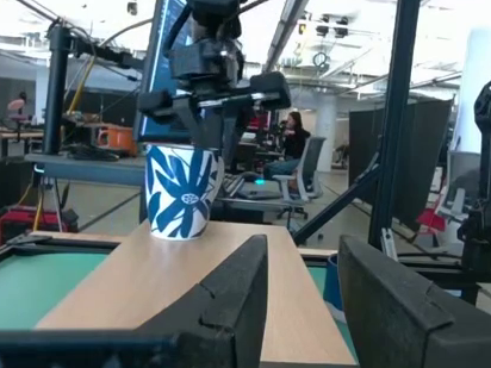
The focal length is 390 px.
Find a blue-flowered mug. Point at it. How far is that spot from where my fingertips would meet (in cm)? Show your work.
Where the fingertips would meet: pixel (305, 250), depth ≈ 11.0 cm
Blue-flowered mug: pixel (178, 189), depth ≈ 42.5 cm
Ahead = object depth - fingertip depth = 42.5 - 11.0 = 31.5 cm
Right of the fingertips ≈ -11.0 cm
Down from the fingertips ≈ -1.2 cm
Distance = √(ahead² + right² + down²) = √(31.5² + (-11.0)² + (-1.2)²) = 33.4 cm
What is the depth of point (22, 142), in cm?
414.6
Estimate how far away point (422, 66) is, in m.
4.316
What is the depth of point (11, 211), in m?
2.530
